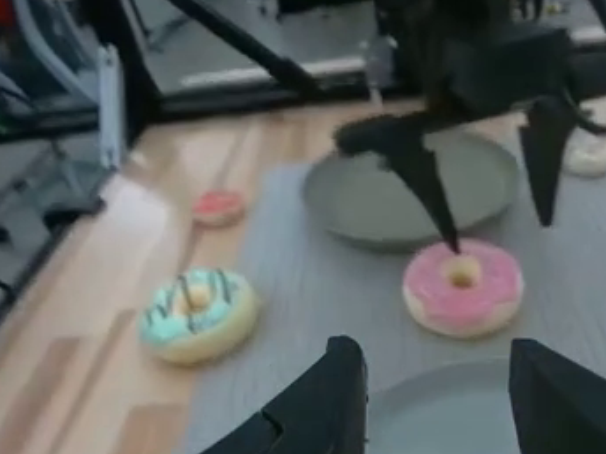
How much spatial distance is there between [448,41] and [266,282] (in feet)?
0.764

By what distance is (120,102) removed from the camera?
0.737 metres

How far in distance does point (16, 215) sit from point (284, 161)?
86.79 inches

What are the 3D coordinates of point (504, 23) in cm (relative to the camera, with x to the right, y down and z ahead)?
(11.7, -11.8, 32.5)

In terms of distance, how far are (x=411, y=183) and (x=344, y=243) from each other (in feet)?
0.454

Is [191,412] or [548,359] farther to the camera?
[191,412]

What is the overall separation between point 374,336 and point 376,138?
0.451 feet

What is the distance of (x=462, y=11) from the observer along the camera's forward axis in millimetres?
331

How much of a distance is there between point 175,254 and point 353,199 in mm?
166

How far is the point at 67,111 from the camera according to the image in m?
0.831

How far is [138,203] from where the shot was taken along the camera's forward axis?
62.0cm

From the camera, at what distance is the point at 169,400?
379 mm

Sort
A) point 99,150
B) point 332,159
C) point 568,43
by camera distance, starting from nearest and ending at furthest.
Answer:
point 568,43 < point 332,159 < point 99,150

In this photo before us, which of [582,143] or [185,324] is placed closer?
[185,324]

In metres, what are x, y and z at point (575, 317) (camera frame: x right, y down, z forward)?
(0.182, 0.061, 0.360)

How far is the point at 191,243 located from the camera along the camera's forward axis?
53.4 centimetres

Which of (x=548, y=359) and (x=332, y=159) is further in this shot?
(x=332, y=159)

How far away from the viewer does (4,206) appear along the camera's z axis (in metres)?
2.607

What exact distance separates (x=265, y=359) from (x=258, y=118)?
428 mm

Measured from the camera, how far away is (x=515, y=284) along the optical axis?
36.4cm

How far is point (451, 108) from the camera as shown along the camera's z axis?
1.126 ft

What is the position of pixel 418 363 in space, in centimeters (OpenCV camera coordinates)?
(7.4, 8.8, 35.8)

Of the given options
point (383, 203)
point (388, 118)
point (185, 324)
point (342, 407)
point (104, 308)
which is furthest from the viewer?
point (383, 203)
